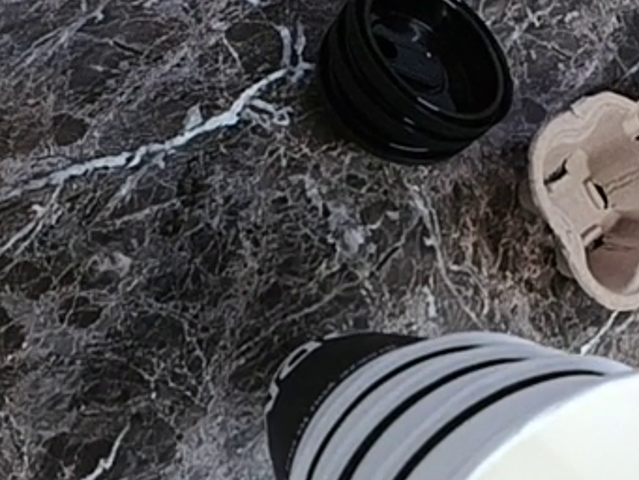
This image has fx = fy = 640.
Based on the photo, is the black lid narrow enough to grip with fingers that open to 0.06 m? Write 1 for yes and 0 for no.
0
Which way along the image's horizontal axis does the black lid need to go to meet the tan pulp tray at (621,169)? Reply with left or right.
right
